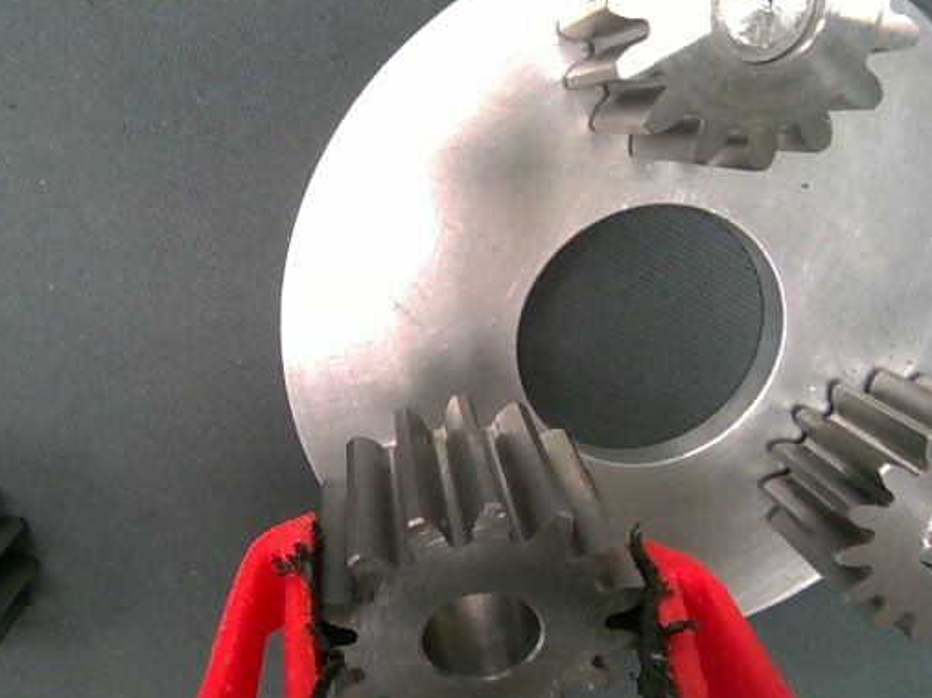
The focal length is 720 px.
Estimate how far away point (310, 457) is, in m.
0.14
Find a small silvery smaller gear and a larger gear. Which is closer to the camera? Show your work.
Small silvery smaller gear: pixel (877, 490), depth ≈ 12.2 cm
Larger gear: pixel (730, 37), depth ≈ 9.5 cm
Depths: 9.5 < 12.2
Closer: larger gear
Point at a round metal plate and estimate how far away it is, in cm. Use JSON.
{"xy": [465, 168], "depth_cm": 12.6}
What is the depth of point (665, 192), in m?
0.13
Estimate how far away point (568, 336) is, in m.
0.14
